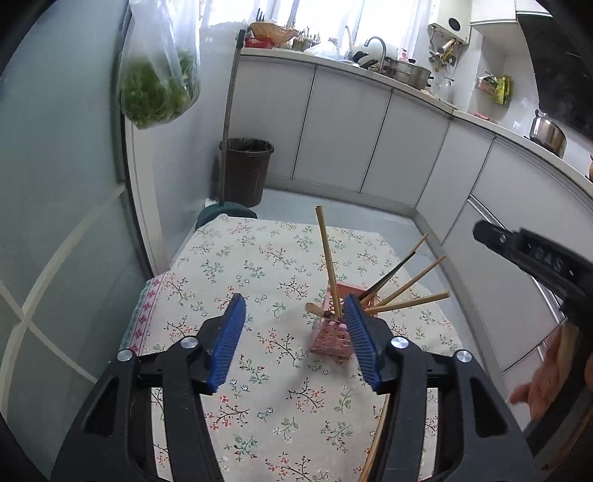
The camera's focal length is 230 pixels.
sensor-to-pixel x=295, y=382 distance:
29.2cm
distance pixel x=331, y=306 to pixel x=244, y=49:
117.9cm
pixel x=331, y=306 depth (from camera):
30.6cm
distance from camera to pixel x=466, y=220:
87.2cm
